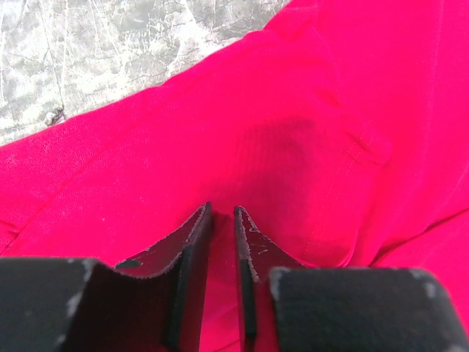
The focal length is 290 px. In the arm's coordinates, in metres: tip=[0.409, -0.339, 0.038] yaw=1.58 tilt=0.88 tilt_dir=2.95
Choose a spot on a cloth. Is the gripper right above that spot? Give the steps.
Cloth: at (325, 124)
Spot straight below the gripper: (219, 210)
Gap right in the picture ≈ 0.059 m
Gap up in the picture ≈ 0.048 m
Picture right, in the arm's axes = (cos(yaw), sin(yaw)) = (cos(1.58), sin(1.58)) = (-0.009, 1.000)
Picture up, in the arm's axes = (-sin(yaw), cos(yaw)) = (-1.000, -0.009)
Move = gap right · picture right + gap up · picture up = 0.059 · (-0.009, 1.000) + 0.048 · (-1.000, -0.009) = (-0.049, 0.059) m
Goal = tip + move = (0.409, -0.339) + (-0.049, 0.059) = (0.360, -0.280) m
Distance to move = √((-0.049)² + 0.059²) = 0.077 m
Lined up (within 0.02 m)? 0.077 ≥ 0.02, so no
